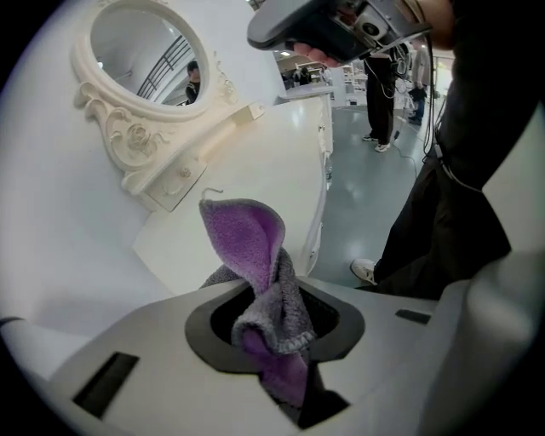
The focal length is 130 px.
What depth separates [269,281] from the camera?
87 mm

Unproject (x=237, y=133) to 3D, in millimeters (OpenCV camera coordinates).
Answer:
(-148, -355, 484)

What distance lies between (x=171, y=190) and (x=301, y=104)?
71.2 centimetres

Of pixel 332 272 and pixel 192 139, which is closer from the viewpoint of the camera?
pixel 192 139

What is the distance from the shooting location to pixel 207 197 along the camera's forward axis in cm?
24.8

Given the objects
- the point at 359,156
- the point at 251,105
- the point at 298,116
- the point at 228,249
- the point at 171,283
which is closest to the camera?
the point at 228,249

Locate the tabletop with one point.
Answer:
(255, 187)

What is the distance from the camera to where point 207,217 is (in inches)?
3.73

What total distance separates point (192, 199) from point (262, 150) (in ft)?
0.670

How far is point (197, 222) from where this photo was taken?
213mm

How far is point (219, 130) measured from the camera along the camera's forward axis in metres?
0.491

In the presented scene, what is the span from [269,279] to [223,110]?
2.388 feet

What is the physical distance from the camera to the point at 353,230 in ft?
2.999

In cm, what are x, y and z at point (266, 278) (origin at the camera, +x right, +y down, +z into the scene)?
(-0.4, 4.5, 8.8)

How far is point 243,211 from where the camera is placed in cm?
10.6

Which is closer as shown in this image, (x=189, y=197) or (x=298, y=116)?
(x=189, y=197)

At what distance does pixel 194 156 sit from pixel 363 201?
4.175ft

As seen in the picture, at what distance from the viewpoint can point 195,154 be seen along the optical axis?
0.300 metres
